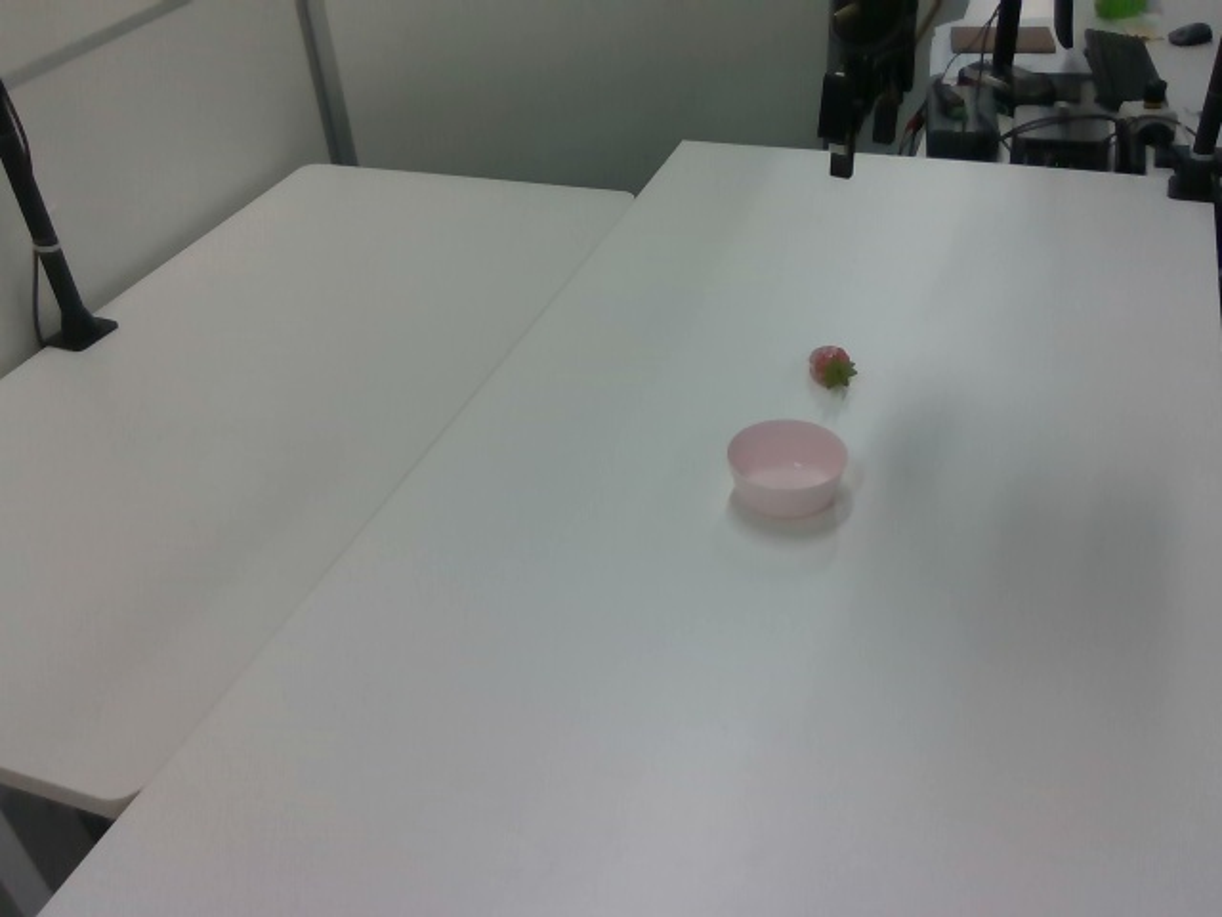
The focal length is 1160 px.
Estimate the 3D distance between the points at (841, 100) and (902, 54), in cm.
12.3
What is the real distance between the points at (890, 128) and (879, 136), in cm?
1.5
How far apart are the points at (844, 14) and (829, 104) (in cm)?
7.7
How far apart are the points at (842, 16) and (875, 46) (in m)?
0.040
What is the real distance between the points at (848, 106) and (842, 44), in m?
0.057
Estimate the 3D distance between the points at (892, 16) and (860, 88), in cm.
6.8
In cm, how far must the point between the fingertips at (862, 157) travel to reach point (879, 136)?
4.4
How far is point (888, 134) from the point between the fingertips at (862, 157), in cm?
4.5
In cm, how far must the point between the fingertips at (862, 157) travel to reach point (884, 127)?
4.6
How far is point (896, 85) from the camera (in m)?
1.104
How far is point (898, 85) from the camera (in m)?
1.107
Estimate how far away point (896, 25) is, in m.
1.025
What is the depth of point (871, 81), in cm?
106.6
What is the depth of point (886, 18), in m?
1.021
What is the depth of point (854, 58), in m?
1.047
